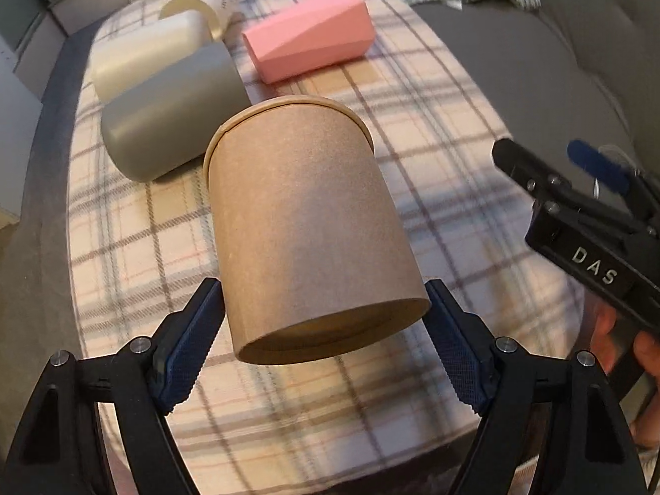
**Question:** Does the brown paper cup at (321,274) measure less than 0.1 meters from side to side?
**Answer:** yes

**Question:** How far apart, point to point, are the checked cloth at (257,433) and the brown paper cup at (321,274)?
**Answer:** It's about 15.0 centimeters.

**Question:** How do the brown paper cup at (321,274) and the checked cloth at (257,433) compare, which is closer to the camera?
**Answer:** The brown paper cup is closer.

